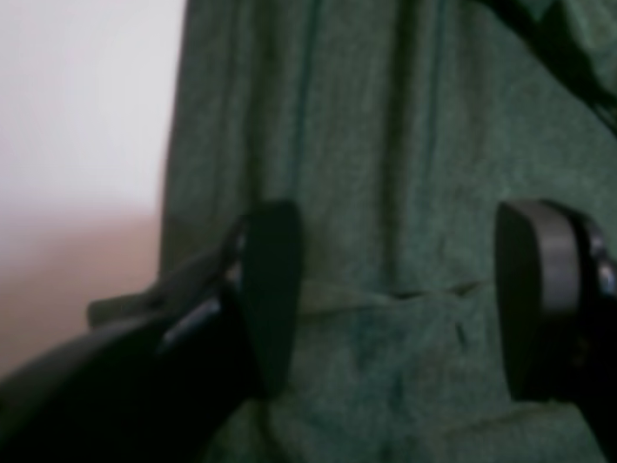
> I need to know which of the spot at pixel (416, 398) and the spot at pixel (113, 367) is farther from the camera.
spot at pixel (416, 398)
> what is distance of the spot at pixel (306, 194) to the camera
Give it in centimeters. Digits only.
16.2
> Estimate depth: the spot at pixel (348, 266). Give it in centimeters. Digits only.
16.4
